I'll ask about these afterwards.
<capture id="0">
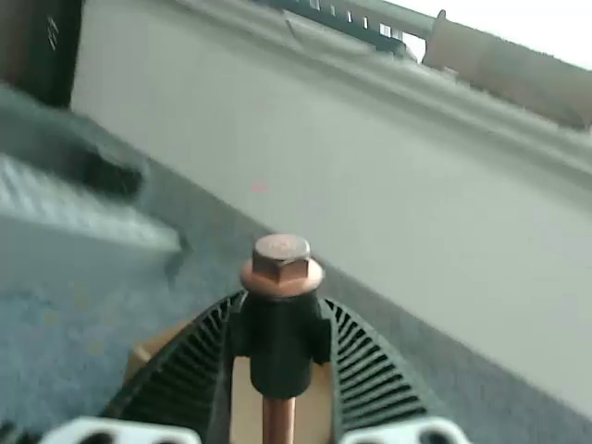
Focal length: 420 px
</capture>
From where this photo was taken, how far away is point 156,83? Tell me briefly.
It's roughly 0.63 m from the lens.
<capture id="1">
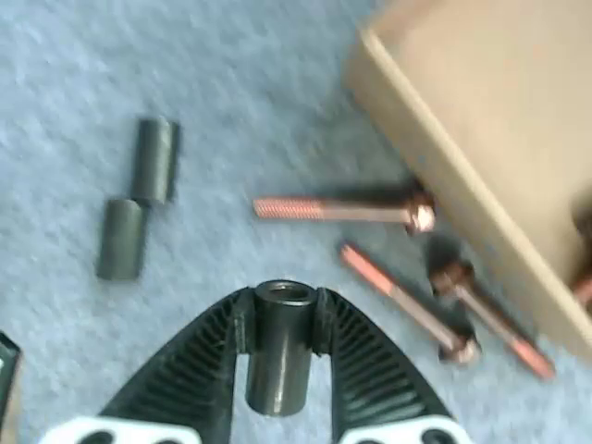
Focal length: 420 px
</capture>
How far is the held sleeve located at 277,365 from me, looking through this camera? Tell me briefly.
Somewhere near 0.12 m.
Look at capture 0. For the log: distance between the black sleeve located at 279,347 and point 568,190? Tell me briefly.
Close to 0.38 m.
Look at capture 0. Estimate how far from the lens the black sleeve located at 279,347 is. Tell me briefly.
Somewhere near 0.11 m.
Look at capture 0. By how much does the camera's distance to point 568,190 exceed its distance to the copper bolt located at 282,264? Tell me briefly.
Roughly 0.29 m.
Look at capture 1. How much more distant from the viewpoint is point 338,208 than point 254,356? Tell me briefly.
Roughly 0.06 m farther from the camera.
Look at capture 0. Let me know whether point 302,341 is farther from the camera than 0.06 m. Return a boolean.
True
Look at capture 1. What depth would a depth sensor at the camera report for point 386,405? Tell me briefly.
About 0.08 m from the camera.
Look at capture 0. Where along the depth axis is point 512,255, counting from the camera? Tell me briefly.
Looks like 0.43 m.
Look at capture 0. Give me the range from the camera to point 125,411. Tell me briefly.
Point 125,411 sits about 0.08 m away.
